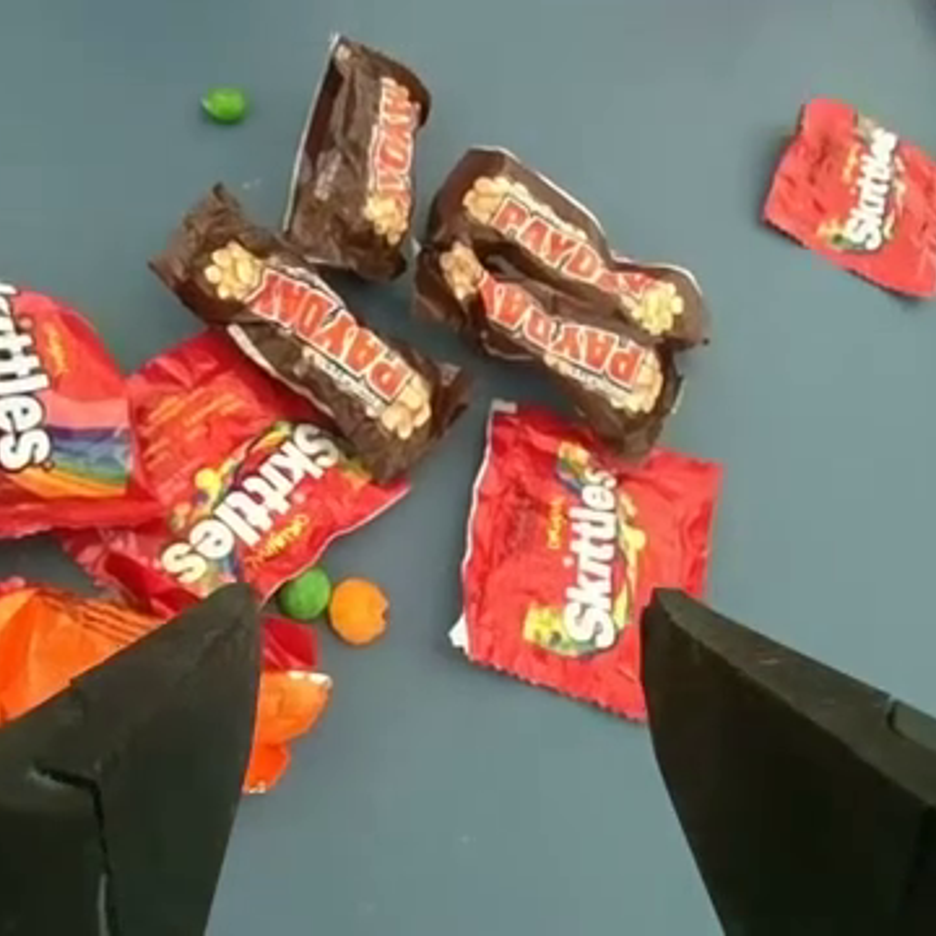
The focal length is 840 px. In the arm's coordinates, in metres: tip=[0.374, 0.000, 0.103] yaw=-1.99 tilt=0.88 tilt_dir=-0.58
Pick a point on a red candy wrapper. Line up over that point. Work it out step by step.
Red candy wrapper: pixel (586, 523)
Where the gripper would land: (344, 764)
Gap right in the image ≈ 0.067 m
Gap up in the image ≈ 0.066 m
Image right, in the arm's axes = (cos(yaw), sin(yaw)) = (cos(-1.99), sin(-1.99)) = (-0.407, -0.913)
Image up, in the arm's axes = (-sin(yaw), cos(yaw)) = (0.913, -0.407)
Move = gap right · image right + gap up · image up = 0.067 · (-0.407, -0.913) + 0.066 · (0.913, -0.407) = (0.033, -0.088) m
Target = tip + move = (0.374, 0.000) + (0.033, -0.088) = (0.407, -0.088) m
Length of the move = √(0.033² + (-0.088)²) = 0.094 m
Lined up to begin with (within 0.02 m)? 0.094 ≥ 0.02, so no
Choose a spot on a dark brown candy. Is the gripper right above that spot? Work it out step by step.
Dark brown candy: pixel (354, 159)
Where the gripper would land: (344, 764)
Gap right in the image ≈ -0.004 m
Gap up in the image ≈ 0.176 m
Image right, in the arm's axes = (cos(yaw), sin(yaw)) = (cos(-1.99), sin(-1.99)) = (-0.407, -0.913)
Image up, in the arm's axes = (-sin(yaw), cos(yaw)) = (0.913, -0.407)
Move = gap right · image right + gap up · image up = -0.004 · (-0.407, -0.913) + 0.176 · (0.913, -0.407) = (0.162, -0.068) m
Target = tip + move = (0.374, 0.000) + (0.162, -0.068) = (0.536, -0.068) m
Length of the move = √(0.162² + (-0.068)²) = 0.176 m
Lined up (within 0.02 m)? 0.176 ≥ 0.02, so no
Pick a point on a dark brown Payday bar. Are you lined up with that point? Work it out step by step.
Dark brown Payday bar: pixel (388, 393)
Where the gripper would land: (344, 764)
Gap right in the image ≈ 0.007 m
Gap up in the image ≈ 0.091 m
Image right, in the arm's axes = (cos(yaw), sin(yaw)) = (cos(-1.99), sin(-1.99)) = (-0.407, -0.913)
Image up, in the arm's axes = (-sin(yaw), cos(yaw)) = (0.913, -0.407)
Move = gap right · image right + gap up · image up = 0.007 · (-0.407, -0.913) + 0.091 · (0.913, -0.407) = (0.080, -0.043) m
Target = tip + move = (0.374, 0.000) + (0.080, -0.043) = (0.454, -0.043) m
Length of the move = √(0.080² + (-0.043)²) = 0.091 m
Lined up (within 0.02 m)? 0.091 ≥ 0.02, so no
